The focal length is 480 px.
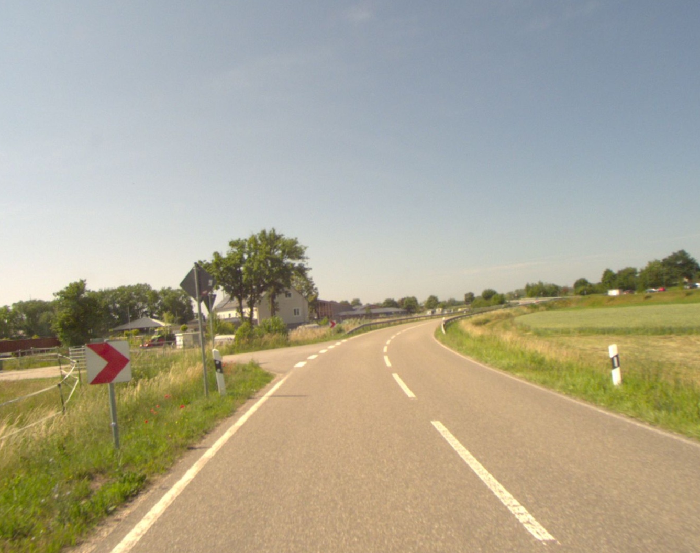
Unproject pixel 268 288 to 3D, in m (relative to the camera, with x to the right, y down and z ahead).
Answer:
(-12.35, 1.78, 71.00)

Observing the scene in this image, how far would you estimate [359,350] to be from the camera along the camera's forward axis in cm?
2261

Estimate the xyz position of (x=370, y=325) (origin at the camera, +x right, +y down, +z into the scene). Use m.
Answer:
(2.12, 5.30, 51.28)

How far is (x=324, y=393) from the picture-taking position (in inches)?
413

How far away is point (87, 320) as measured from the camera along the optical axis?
50.4 meters

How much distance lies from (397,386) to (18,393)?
1551 cm

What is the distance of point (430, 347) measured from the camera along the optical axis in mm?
24047

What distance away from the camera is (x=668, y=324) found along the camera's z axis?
34.1 meters

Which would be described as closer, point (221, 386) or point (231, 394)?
point (231, 394)

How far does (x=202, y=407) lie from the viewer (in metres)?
8.82

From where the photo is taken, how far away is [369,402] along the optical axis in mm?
9218

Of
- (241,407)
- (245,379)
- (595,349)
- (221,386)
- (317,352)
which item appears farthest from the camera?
(595,349)

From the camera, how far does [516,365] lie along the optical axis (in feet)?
45.2

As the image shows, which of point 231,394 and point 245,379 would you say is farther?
point 245,379

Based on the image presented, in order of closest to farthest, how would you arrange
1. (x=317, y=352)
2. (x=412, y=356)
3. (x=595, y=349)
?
(x=412, y=356), (x=317, y=352), (x=595, y=349)

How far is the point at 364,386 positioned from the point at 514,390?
3.36m

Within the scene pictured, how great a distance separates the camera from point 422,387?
1107 cm

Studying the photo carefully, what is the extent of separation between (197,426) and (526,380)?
8.22m

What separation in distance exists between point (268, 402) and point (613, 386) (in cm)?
666

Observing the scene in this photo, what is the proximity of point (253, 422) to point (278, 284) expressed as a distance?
64.7 m

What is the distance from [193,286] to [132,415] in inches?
107

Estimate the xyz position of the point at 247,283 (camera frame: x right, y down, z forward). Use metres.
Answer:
(-15.02, 0.94, 68.40)

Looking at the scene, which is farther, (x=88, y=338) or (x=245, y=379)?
(x=88, y=338)
